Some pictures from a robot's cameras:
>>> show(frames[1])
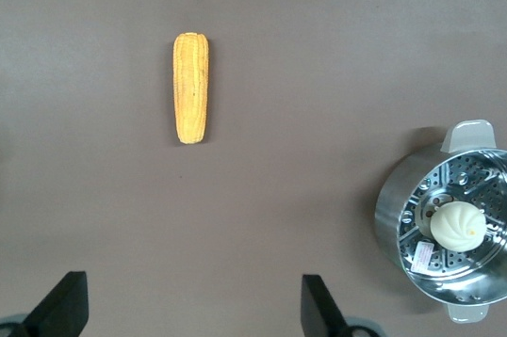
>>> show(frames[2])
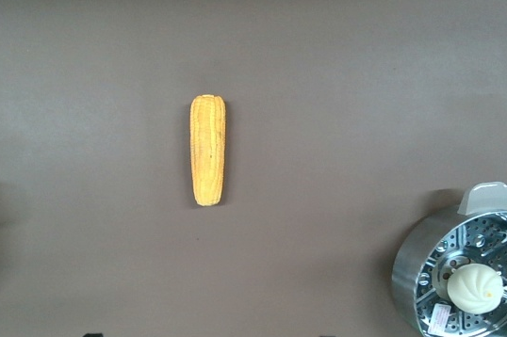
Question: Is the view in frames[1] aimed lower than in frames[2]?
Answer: Yes.

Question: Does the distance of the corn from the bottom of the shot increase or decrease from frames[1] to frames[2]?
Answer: Decrease.

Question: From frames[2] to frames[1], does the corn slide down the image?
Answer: No.

